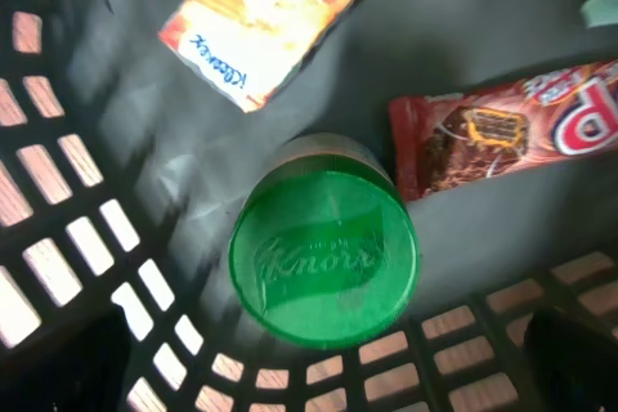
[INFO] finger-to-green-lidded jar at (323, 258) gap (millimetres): 47
